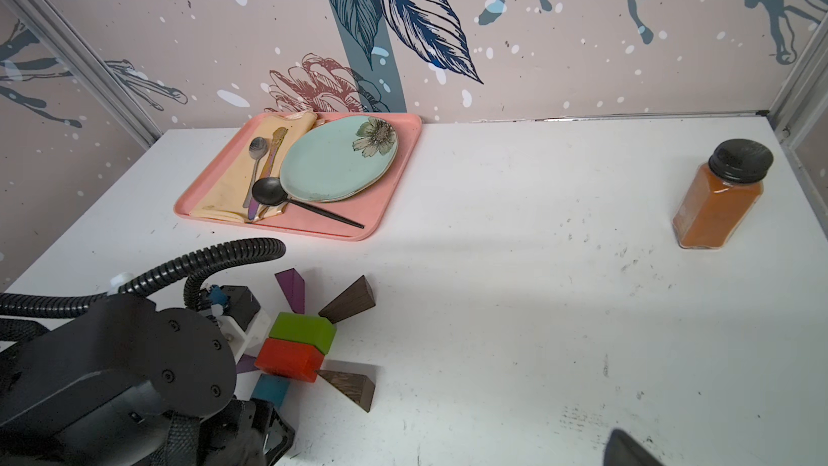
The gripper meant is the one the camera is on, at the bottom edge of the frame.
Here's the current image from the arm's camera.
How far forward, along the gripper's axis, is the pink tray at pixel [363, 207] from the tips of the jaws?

41.3 centimeters

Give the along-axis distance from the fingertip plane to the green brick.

23.4 centimeters

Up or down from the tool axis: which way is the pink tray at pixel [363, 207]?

down

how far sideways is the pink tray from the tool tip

10.7 centimeters to the left

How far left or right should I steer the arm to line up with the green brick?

14.5 centimeters to the left

